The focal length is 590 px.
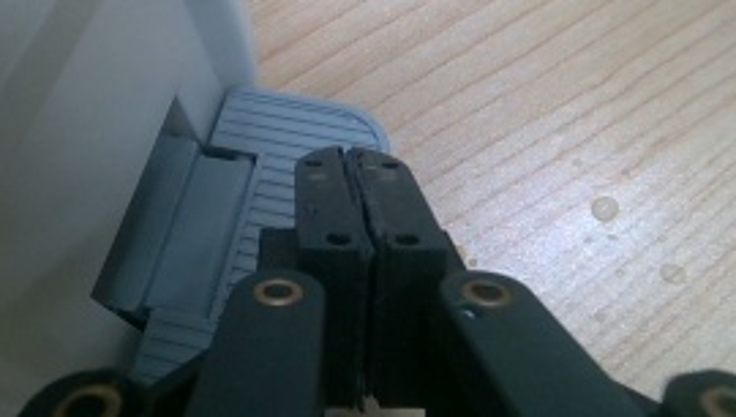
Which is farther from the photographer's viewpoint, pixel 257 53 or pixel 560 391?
pixel 257 53

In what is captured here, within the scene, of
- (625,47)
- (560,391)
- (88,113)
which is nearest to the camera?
(560,391)

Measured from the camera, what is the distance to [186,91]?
4.43 inches

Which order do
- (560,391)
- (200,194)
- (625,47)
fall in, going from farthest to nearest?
(625,47), (200,194), (560,391)

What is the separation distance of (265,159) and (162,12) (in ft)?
0.13

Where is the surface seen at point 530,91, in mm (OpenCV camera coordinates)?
(37, -28, 143)

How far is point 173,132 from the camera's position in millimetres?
121

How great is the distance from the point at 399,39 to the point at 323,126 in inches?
1.55

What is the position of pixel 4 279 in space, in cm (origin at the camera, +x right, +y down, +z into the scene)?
(-4.9, 1.0, 7.5)

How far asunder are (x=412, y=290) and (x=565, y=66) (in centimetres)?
9.2

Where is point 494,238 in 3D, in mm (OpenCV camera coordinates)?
(26, 6, 128)

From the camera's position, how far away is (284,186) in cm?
12.3

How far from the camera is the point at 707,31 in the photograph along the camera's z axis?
0.482 ft

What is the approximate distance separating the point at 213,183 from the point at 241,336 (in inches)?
2.63

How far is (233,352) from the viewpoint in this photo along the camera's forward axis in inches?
2.30

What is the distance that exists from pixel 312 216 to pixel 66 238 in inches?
1.53

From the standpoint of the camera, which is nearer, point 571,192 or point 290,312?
point 290,312

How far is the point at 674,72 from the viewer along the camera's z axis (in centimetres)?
14.3

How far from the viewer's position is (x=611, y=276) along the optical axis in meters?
0.12

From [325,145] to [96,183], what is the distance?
5.0 centimetres

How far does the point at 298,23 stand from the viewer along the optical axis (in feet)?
0.52

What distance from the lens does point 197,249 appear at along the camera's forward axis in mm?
116
